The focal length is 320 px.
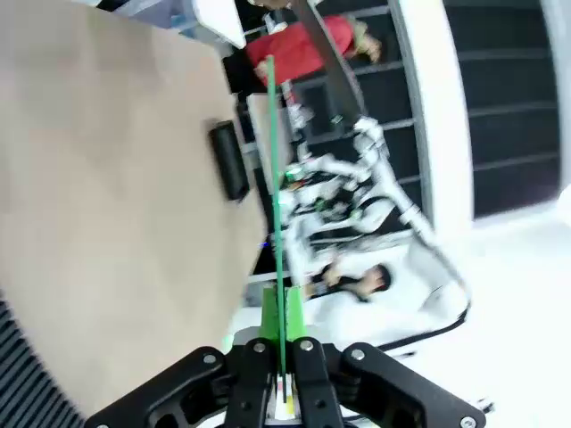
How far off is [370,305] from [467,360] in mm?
2698

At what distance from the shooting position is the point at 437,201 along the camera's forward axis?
14.732 ft

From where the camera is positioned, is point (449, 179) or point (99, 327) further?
point (449, 179)

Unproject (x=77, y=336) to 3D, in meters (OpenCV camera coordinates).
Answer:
(-0.192, 0.109, 0.241)

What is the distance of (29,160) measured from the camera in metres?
0.220

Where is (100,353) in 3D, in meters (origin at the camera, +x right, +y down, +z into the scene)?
(-0.183, 0.134, 0.265)

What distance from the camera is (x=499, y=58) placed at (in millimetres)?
3687

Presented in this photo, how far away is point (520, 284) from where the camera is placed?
10.725 feet

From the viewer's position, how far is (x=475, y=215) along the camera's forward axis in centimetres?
476.1

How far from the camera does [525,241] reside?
395.0 centimetres

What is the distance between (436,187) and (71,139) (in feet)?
15.832

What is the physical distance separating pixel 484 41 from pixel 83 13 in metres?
5.201

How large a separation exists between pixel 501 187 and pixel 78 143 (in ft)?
18.750

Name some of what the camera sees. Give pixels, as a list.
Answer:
- PCB (276,178)

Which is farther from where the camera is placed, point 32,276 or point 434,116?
point 434,116

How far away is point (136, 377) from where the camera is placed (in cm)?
30.7

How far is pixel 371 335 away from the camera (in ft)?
2.713

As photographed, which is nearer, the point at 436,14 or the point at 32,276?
the point at 32,276
